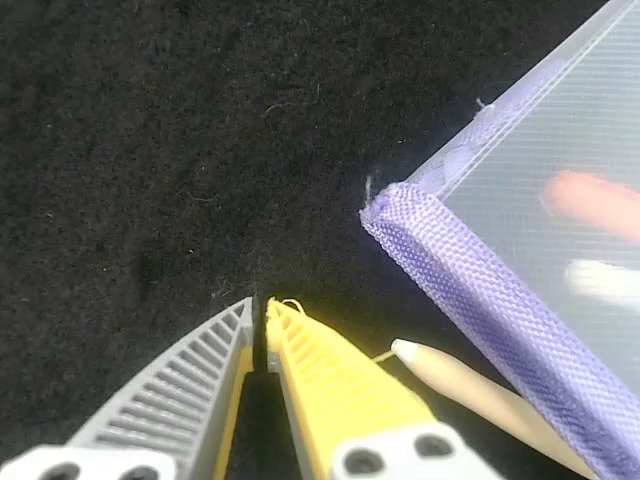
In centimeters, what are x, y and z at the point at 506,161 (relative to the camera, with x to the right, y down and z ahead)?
(6.0, -2.2, 13.9)

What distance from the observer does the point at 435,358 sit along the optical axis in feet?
0.42

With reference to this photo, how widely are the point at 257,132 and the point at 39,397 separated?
9.7 cm

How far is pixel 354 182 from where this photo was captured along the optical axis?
0.447 feet

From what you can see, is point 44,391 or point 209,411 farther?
point 44,391

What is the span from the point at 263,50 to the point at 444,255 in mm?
80

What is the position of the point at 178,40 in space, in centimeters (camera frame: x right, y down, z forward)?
(-3.8, -5.7, 13.5)

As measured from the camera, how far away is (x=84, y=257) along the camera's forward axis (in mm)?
130

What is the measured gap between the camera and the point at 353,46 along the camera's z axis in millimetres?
139

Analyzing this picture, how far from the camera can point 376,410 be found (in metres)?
0.09

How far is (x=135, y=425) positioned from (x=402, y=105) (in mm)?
110

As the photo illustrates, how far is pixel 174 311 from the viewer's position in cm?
13.0

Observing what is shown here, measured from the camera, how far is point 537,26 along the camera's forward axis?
0.14 metres

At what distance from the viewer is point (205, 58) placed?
5.32 inches

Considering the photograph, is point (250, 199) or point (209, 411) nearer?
point (209, 411)

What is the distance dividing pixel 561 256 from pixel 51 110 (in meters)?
0.16

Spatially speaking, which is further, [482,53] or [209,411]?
[482,53]

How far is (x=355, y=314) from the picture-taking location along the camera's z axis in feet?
0.44

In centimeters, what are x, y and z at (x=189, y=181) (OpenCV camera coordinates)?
(-3.4, -1.5, 13.3)

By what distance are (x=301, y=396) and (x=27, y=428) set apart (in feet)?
0.29
